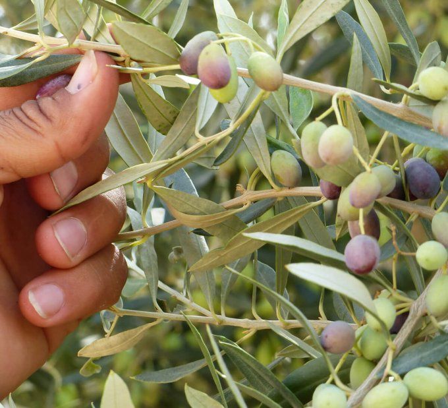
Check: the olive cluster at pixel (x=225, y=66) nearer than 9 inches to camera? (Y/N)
N

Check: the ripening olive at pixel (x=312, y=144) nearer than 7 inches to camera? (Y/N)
N

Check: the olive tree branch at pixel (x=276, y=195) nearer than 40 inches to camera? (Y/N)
Y

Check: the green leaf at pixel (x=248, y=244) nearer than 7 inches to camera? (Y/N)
N

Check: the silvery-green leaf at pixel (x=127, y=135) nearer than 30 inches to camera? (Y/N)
Y

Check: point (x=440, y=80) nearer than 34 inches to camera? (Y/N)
Y

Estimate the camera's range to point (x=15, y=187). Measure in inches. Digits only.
21.4

